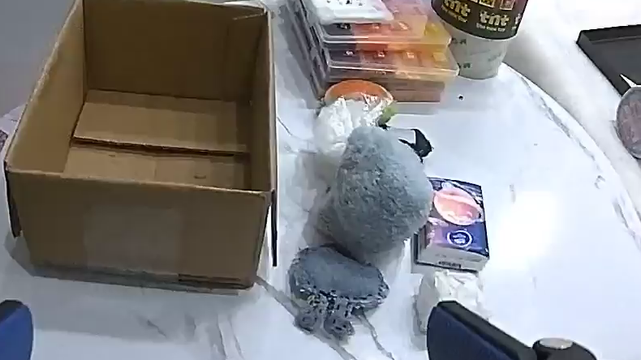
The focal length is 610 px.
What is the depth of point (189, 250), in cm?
36.3
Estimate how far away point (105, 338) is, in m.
0.366
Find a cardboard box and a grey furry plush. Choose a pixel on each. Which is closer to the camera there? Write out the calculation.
Cardboard box: pixel (141, 149), depth ≈ 48.0 cm
Grey furry plush: pixel (380, 196), depth ≈ 37.7 cm
Comparison: 37.7 < 48.0
Closer to the camera: grey furry plush
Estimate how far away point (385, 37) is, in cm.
53.5
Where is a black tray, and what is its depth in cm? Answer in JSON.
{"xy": [619, 50], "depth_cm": 114.4}
